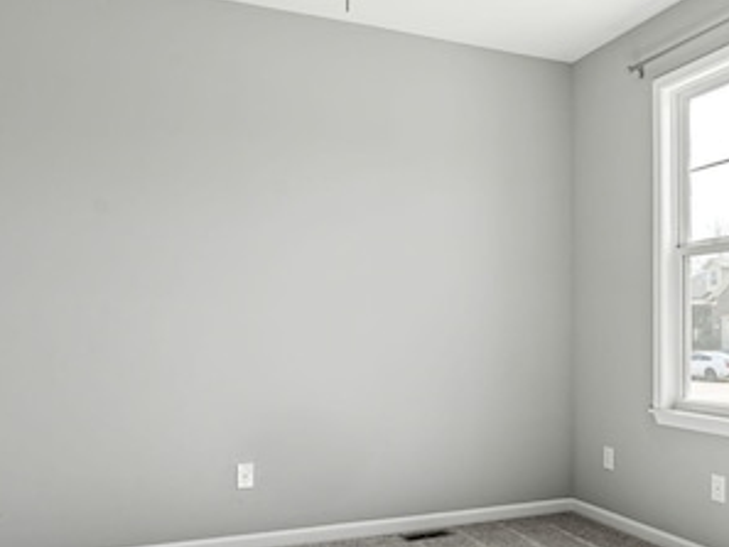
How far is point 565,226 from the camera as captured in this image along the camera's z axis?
172 inches

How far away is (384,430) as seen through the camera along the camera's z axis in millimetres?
3921

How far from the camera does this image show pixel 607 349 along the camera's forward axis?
13.1ft

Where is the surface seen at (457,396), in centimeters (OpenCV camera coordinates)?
(53, 69, 408)

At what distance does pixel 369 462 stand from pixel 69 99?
2.24m

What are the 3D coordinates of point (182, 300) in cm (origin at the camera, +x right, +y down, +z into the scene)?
(-85, 14, 364)

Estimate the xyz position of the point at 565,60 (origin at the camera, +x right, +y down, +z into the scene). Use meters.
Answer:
(1.21, -1.27, 4.43)

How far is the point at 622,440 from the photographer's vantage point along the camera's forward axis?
3.83 metres

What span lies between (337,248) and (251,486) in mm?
1274

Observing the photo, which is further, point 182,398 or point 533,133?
point 533,133

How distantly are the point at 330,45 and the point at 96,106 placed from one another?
1.18 metres

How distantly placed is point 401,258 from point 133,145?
142 cm

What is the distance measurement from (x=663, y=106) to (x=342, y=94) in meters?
1.64

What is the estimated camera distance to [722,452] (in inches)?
124

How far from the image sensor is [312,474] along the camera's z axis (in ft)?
12.4

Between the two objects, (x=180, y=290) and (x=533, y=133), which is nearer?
(x=180, y=290)

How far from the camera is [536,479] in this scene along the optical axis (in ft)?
13.8

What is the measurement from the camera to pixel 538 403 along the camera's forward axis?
424 cm

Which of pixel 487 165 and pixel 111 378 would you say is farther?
pixel 487 165

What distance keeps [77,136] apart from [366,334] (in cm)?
164

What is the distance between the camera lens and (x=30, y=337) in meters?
3.43
